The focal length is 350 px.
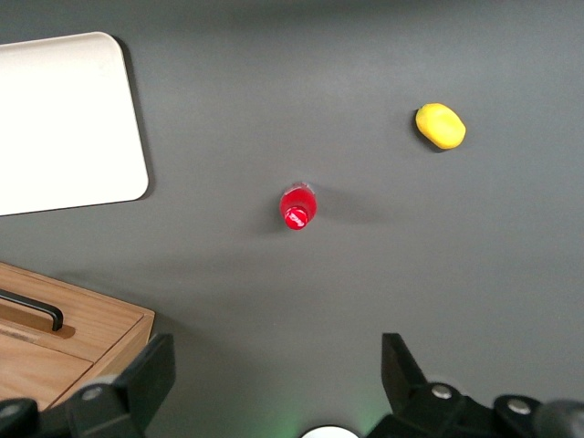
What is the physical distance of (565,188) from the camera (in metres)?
0.587

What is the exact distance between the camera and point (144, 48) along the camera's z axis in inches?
21.98

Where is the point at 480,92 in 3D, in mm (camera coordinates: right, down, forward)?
(296, -204, 560)

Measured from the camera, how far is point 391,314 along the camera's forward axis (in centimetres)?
63.8

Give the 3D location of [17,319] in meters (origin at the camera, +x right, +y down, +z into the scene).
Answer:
(-0.410, 0.148, 0.513)

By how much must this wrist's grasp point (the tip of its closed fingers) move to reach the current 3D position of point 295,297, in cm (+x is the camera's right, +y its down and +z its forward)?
(0.8, 8.8, 48.1)

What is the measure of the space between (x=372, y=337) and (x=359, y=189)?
0.276 meters

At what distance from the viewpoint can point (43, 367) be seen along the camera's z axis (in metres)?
0.454

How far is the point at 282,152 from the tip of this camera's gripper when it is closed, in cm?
46.1

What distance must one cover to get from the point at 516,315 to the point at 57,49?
2.974ft

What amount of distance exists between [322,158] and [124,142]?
0.333 m

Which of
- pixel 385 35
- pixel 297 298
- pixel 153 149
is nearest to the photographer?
pixel 385 35

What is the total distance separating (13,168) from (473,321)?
0.857m

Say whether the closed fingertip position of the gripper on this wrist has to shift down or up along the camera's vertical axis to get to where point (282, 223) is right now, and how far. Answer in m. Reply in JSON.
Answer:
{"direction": "up", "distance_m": 0.047}

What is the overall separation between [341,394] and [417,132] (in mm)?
502

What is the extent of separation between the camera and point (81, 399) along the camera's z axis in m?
0.097

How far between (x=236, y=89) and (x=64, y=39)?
0.938 ft

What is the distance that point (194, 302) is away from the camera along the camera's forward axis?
64.1 centimetres

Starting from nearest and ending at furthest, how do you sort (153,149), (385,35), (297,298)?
(385,35) → (153,149) → (297,298)

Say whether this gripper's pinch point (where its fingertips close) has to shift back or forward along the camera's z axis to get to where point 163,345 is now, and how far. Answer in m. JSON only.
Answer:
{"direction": "back", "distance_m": 0.022}

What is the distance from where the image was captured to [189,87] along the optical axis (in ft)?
1.865

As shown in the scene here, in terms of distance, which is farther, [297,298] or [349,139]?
[297,298]

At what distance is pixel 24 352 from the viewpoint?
1.531 ft

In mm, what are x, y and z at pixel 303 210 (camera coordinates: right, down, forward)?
(10, -12, 463)

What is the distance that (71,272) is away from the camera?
63.5 centimetres

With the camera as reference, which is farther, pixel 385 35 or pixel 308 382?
pixel 308 382

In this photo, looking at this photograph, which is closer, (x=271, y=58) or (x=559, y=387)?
(x=271, y=58)
